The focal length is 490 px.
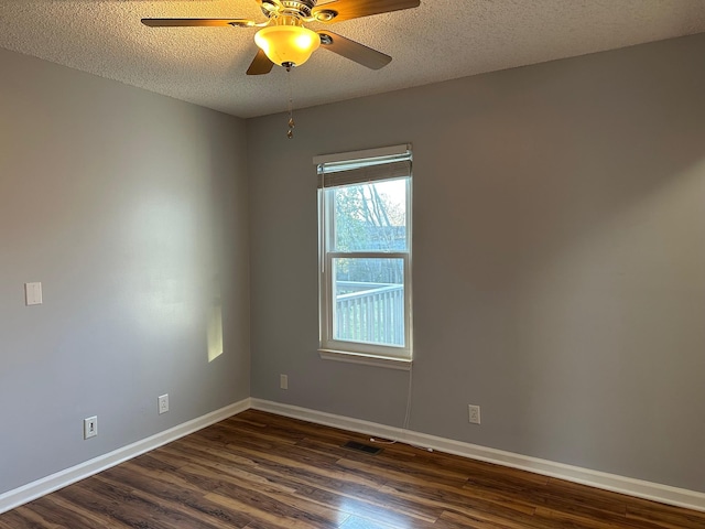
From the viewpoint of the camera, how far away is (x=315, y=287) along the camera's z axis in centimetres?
372

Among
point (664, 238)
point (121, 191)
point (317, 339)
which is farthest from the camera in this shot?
point (317, 339)

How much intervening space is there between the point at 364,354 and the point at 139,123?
7.20ft

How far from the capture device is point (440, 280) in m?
3.18

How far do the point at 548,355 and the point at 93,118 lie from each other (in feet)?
10.1

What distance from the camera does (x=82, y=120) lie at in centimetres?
290

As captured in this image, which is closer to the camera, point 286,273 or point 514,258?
point 514,258

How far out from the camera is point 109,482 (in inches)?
111

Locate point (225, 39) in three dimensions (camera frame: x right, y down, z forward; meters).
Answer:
(-0.64, -1.14, 2.45)

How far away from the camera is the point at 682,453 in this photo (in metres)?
2.52

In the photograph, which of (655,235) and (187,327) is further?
(187,327)

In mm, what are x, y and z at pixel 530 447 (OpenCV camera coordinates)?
(1066, 1099, 2914)

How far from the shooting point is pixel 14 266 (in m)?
2.59

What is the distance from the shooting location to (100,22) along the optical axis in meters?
2.26

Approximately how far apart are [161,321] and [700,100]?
342cm

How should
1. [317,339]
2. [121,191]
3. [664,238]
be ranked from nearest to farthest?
[664,238] → [121,191] → [317,339]

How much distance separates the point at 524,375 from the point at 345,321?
4.38ft

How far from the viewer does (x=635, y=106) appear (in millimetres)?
2594

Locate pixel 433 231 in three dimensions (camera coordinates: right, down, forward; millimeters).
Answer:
(532, -214, 3199)

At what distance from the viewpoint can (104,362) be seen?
301 centimetres

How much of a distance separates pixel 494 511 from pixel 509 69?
8.13 feet

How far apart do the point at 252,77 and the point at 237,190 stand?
3.78ft
